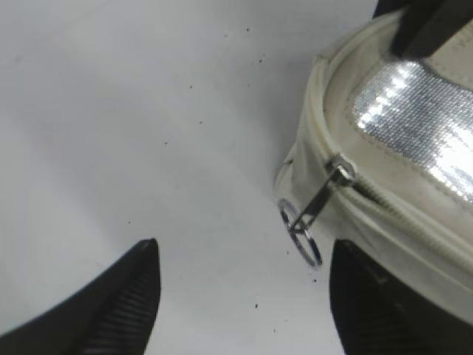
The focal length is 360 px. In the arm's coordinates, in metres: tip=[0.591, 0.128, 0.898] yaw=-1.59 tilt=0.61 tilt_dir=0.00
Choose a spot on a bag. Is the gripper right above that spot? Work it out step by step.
Bag: at (383, 147)
Spot straight below the gripper: (243, 262)
Error right in the image ~ 0.052 m
Error up in the image ~ 0.046 m
Image right, in the arm's axes = (cos(yaw), sin(yaw)) = (cos(-1.59), sin(-1.59)) = (-0.019, -1.000)
Image up, in the arm's axes = (-sin(yaw), cos(yaw)) = (1.000, -0.019)
Move = error right * image right + error up * image up = 0.052 * (-0.019, -1.000) + 0.046 * (1.000, -0.019) = (0.045, -0.053) m
Target = tip + move = (0.591, 0.128) + (0.045, -0.053) = (0.636, 0.075) m
Length of the move = sqrt(0.045**2 + (-0.053)**2) = 0.070 m
Lined up (within 0.02 m)? 0.070 >= 0.02, so no
